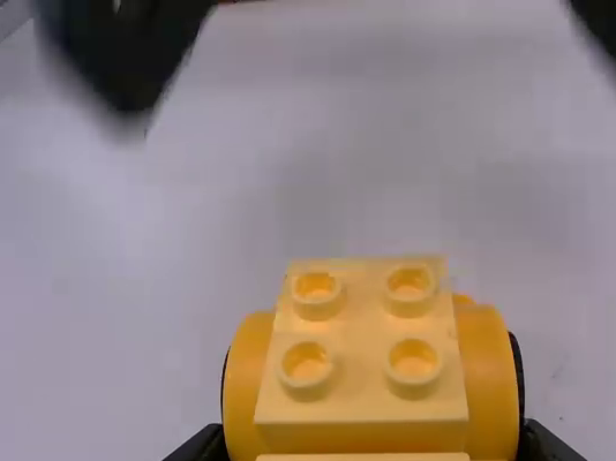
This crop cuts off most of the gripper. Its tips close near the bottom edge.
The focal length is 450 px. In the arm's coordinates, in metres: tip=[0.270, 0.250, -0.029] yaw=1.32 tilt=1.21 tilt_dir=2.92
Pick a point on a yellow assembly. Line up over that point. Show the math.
Yellow assembly: at (363, 398)
Going straight down, the gripper lands at: (370, 447)
Offset right in the picture ≈ 0.001 m
Offset up in the picture ≈ -0.003 m
Picture right, in the arm's axes = (cos(yaw), sin(yaw)) = (cos(1.32), sin(1.32)) = (0.248, 0.969)
Picture up, in the arm's axes = (-sin(yaw), cos(yaw)) = (-0.969, 0.248)
Move = offset right · picture right + offset up · picture up = 0.001 · (0.248, 0.969) + (-0.003) · (-0.969, 0.248) = (0.003, 0.000) m
Goal = tip + move = (0.270, 0.250) + (0.003, 0.000) = (0.273, 0.250) m
Length of the move = √(0.003² + 0.000²) = 0.003 m
Lined up before the move (within 0.02 m)? 0.003 < 0.02, so yes
